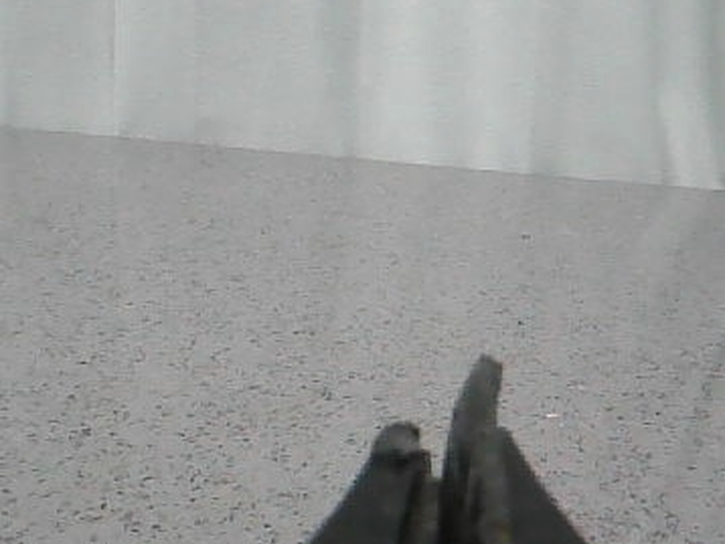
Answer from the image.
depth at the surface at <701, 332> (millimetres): 474
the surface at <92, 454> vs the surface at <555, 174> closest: surface at <92, 454>
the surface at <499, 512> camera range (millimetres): 93
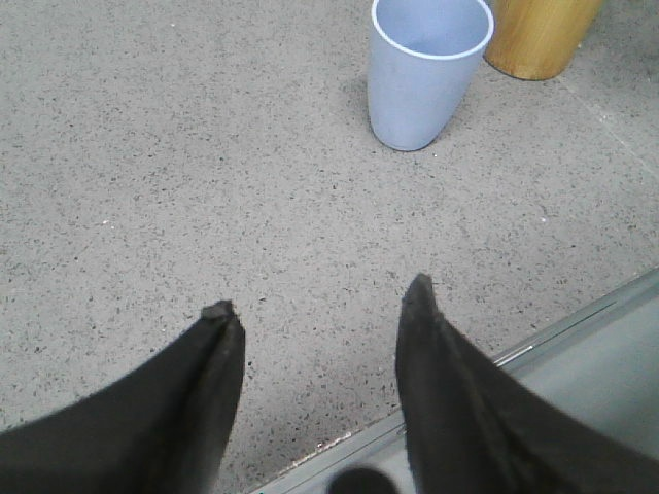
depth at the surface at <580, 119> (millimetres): 426
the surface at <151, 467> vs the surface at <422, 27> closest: surface at <151, 467>
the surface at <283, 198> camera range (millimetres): 374
